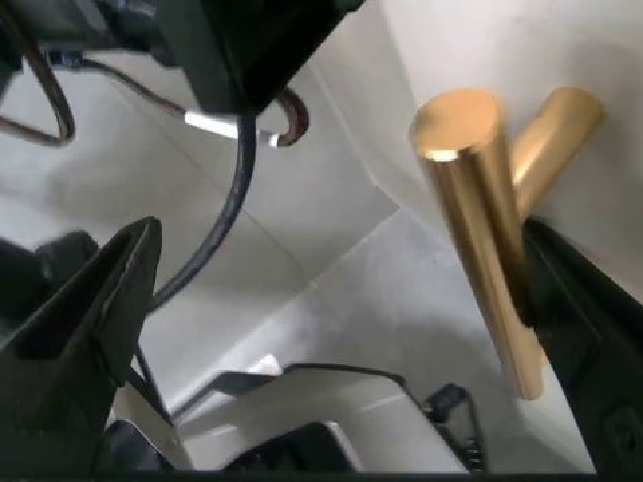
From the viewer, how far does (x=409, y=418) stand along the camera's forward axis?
50.5 centimetres

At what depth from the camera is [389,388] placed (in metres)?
0.535

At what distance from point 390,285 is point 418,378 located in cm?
18.7

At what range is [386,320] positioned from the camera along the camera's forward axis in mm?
844

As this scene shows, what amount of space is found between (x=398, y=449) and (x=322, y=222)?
438 millimetres

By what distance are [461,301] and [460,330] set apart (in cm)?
5.2

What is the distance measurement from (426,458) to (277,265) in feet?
1.562

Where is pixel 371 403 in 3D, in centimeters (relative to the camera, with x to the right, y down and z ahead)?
(6.0, 19.8, 53.4)

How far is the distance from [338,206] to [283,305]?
0.261 meters

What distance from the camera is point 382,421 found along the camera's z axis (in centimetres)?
51.8

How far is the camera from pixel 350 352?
845 mm

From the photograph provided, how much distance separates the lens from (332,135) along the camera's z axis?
72.6 cm

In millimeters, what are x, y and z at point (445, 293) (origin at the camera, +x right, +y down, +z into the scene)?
(228, 98, 821)

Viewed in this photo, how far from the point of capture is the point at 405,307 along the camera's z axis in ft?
2.760

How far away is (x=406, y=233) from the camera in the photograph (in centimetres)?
91.7

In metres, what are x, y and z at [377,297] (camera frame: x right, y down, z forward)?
(0.109, 0.113, 0.875)

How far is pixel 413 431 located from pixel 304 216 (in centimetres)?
42.8

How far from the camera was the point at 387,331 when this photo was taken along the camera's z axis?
832mm
